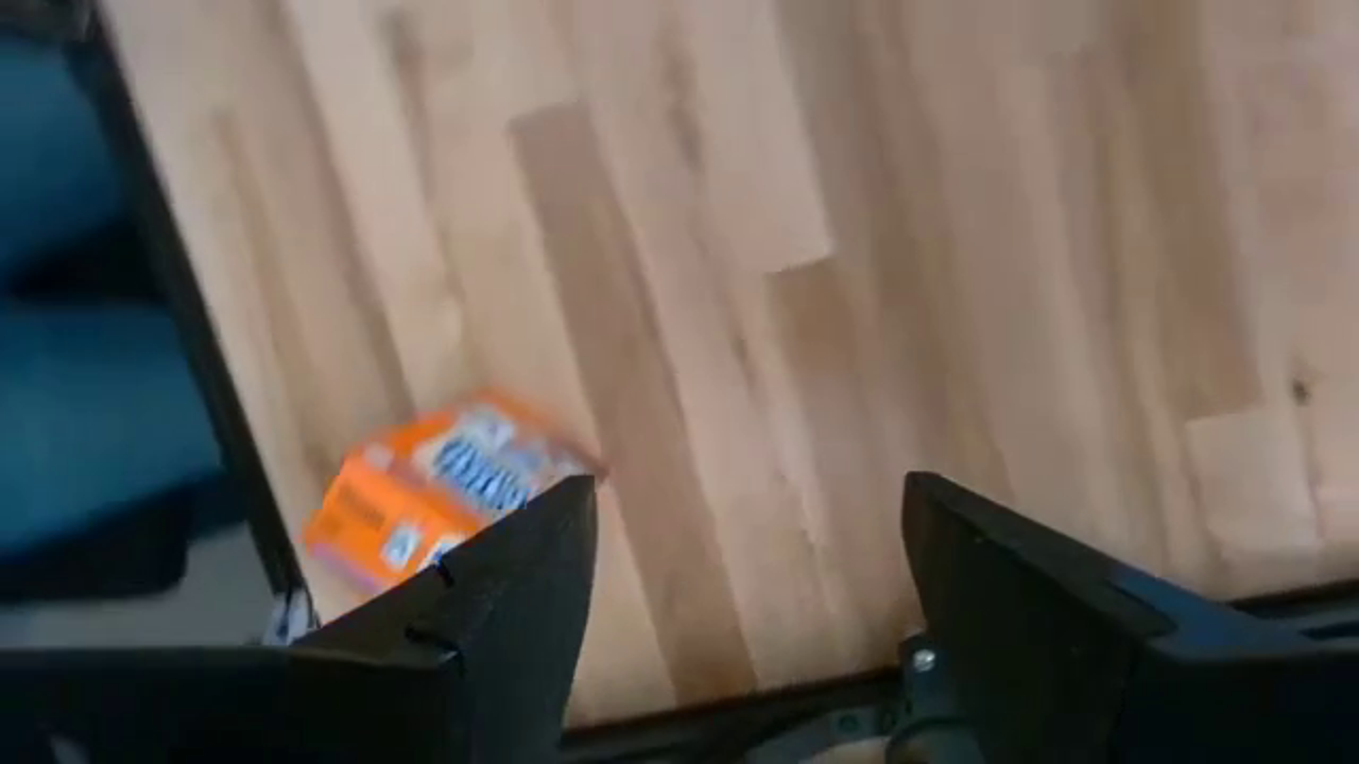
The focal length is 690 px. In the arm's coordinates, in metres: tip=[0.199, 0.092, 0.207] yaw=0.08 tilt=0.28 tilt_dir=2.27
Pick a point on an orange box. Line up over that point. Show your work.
Orange box: pixel (432, 480)
Going straight down, the gripper lands at: (794, 361)
Offset right in the picture ≈ -0.125 m
Offset up in the picture ≈ -0.034 m
Picture right, in the arm's axes = (cos(yaw), sin(yaw)) = (cos(0.08), sin(0.08)) = (0.997, 0.080)
Picture up, in the arm's axes = (-sin(yaw), cos(yaw)) = (-0.080, 0.997)
Move = offset right * picture right + offset up * picture up = -0.125 * (0.997, 0.080) + (-0.034) * (-0.080, 0.997) = (-0.122, -0.044) m
Target = tip + move = (0.199, 0.092) + (-0.122, -0.044) = (0.077, 0.048) m
Length of the move = sqrt((-0.122)^2 + (-0.044)^2) = 0.130 m
Lined up already (within 0.02 m)? 0.130 >= 0.02, so no
